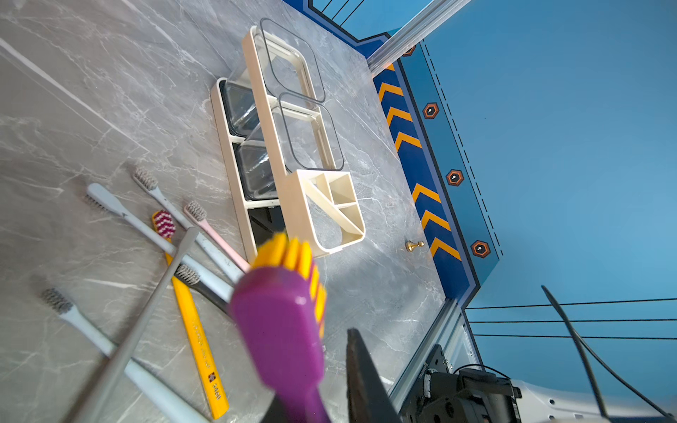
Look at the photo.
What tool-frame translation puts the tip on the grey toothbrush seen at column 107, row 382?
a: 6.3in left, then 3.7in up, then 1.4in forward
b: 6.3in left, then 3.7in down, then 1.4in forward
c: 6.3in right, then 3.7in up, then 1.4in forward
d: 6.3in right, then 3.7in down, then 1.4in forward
b
